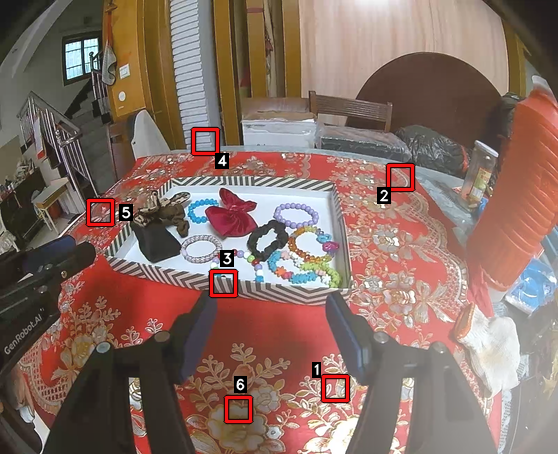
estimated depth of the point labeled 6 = 14.4 cm.
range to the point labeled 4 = 113.6 cm.
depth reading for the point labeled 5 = 40.5 cm.
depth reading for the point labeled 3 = 21.8 cm.
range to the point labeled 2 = 46.5 cm.
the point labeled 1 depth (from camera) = 15.5 cm.
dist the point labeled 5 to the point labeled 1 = 57.7 cm.
